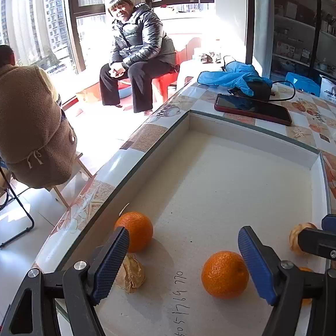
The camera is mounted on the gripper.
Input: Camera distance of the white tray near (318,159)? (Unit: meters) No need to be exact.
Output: It's 0.18 meters away.
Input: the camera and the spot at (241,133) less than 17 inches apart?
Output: Yes
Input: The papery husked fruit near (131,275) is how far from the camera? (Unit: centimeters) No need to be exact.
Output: About 11 centimeters.
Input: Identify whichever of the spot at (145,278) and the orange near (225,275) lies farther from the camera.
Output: I think the spot at (145,278).
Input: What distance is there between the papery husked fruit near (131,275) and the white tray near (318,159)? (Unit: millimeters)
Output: approx 260 millimeters
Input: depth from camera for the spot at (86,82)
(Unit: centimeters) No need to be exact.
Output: 142 centimeters, roughly.
